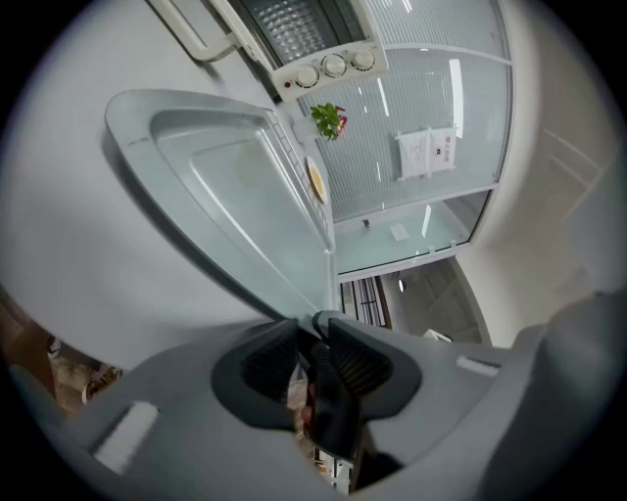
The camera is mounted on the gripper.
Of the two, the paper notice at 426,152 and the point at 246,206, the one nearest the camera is the point at 246,206.
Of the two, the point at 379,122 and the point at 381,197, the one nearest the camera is the point at 379,122.
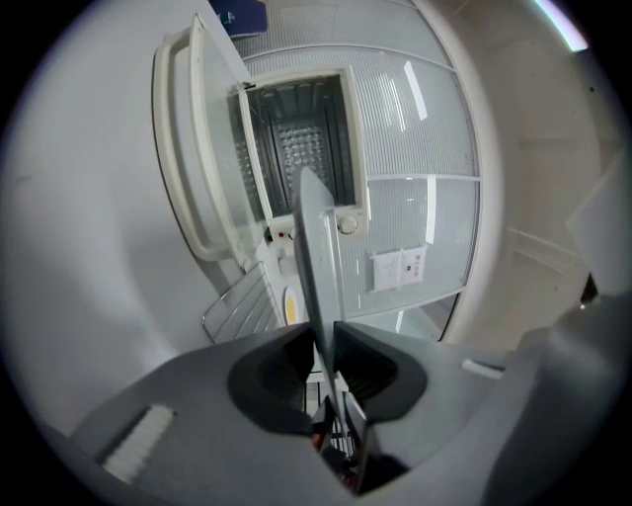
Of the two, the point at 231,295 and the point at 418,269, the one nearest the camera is the point at 231,295.
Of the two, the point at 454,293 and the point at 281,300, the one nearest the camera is the point at 281,300.
